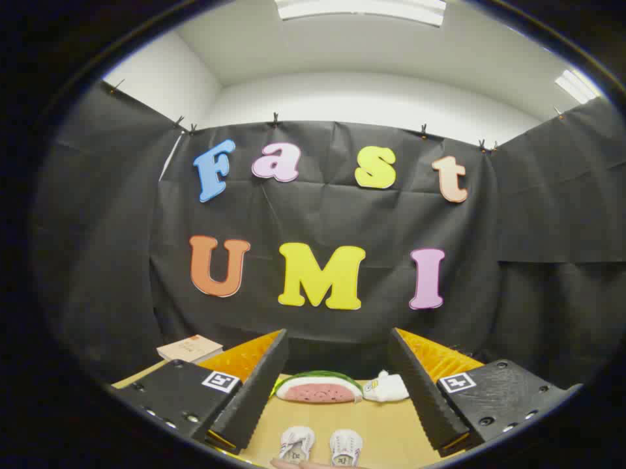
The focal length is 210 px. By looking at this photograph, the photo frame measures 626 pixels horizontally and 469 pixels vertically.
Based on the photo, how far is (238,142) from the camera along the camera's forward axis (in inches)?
39.84

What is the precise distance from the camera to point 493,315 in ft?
2.230

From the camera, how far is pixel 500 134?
978mm

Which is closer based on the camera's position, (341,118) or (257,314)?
(257,314)

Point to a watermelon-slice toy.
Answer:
[319, 388]

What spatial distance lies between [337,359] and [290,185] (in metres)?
0.921

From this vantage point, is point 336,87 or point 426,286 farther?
point 336,87

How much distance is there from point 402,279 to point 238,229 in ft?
2.540

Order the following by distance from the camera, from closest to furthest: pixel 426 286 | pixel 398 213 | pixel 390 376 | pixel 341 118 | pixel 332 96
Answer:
pixel 390 376, pixel 426 286, pixel 398 213, pixel 341 118, pixel 332 96

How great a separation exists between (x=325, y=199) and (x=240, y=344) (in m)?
0.870

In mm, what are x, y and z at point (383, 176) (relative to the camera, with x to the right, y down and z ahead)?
(321, -318, 915)

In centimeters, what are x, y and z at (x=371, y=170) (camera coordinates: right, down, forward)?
(26.6, -35.1, 92.4)

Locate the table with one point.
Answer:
(379, 423)

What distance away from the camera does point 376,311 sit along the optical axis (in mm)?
788

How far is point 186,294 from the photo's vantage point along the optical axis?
0.887 metres

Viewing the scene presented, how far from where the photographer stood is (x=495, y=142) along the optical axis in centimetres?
87.1

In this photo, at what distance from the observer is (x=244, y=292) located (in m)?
0.869

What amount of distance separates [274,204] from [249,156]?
35.6 cm

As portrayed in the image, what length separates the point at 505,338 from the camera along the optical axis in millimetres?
532
